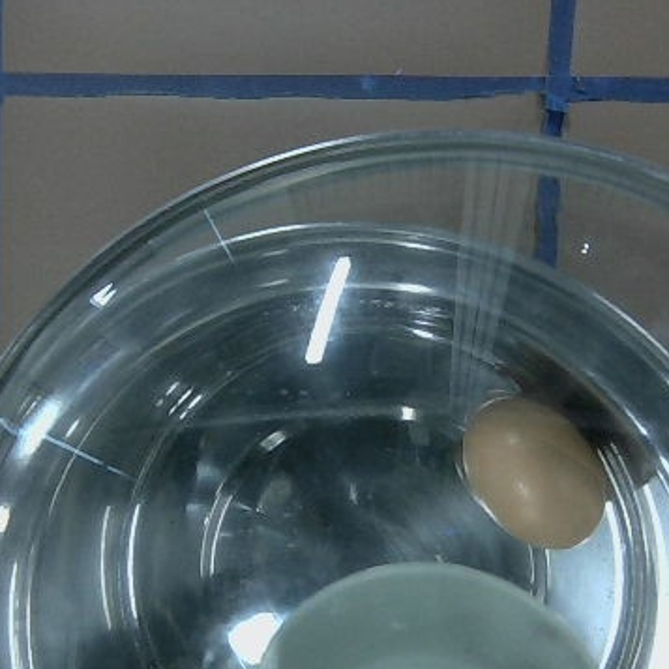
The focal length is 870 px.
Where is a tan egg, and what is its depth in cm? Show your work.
Pixel: (535, 469)
Endpoints: (480, 411), (589, 535)
Size in pixels = sqrt((589 - 480)^2 + (535 - 411)^2) = 165 px
Physical size ≈ 5.5 cm
Distance from the camera = focal length * physical size / size in pixels = 870 * 5.5 / 165 = 29.0 cm
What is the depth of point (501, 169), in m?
0.213
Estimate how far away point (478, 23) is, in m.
0.357
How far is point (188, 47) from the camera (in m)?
0.369
